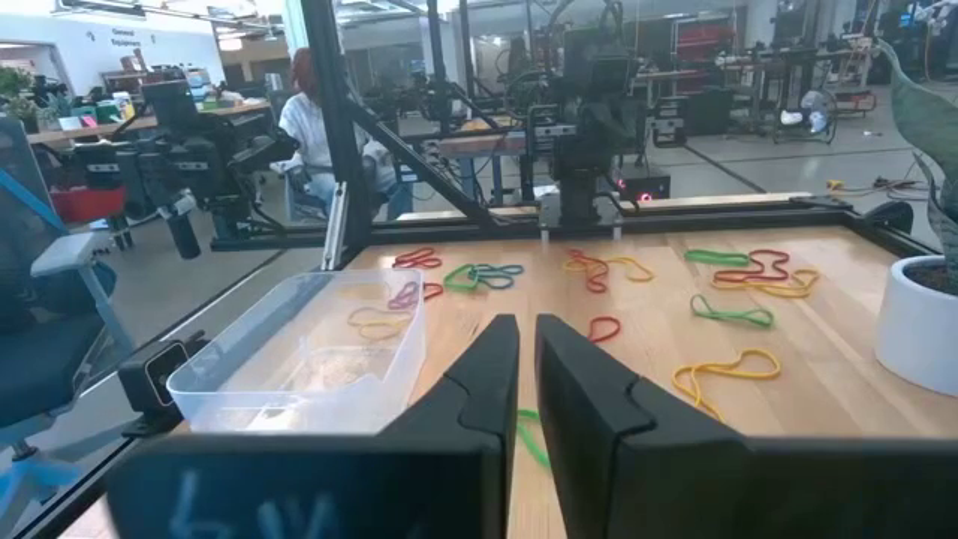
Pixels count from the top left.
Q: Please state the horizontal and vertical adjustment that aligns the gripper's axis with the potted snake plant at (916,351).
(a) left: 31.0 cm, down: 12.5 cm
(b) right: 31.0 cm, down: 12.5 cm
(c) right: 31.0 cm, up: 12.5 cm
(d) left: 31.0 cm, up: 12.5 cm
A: b
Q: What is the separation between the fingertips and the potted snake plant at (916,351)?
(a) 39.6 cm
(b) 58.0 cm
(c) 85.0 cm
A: a
